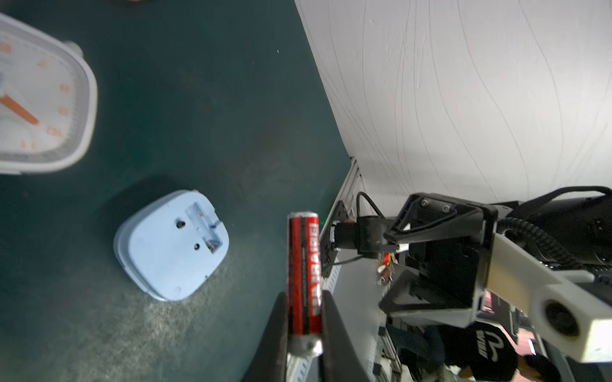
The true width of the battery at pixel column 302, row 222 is 0.5 inches.
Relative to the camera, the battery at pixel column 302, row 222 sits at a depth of 3.7 inches.
